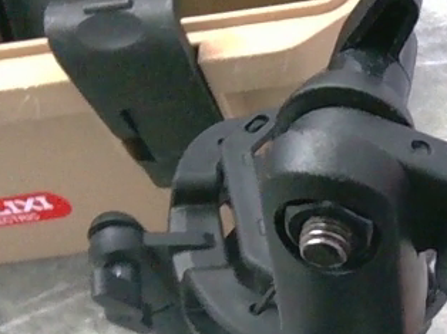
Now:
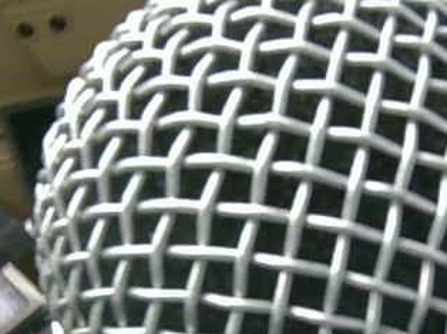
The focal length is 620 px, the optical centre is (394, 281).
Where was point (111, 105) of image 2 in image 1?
out of view
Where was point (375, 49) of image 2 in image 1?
out of view
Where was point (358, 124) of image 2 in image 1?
out of view
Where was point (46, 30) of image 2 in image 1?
out of view
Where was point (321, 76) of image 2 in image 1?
out of view
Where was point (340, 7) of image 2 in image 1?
out of view
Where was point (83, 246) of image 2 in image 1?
moved
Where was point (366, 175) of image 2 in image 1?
out of view
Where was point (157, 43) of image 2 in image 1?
out of view
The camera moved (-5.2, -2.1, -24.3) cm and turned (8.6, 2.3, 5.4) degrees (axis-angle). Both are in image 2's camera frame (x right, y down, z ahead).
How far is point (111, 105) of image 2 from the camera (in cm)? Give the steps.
In image 1: out of view, so can't triangulate
Estimated depth ≈ 5.9 cm
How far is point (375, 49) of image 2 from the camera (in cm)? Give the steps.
In image 1: out of view, so can't triangulate
Estimated depth ≈ 5.9 cm
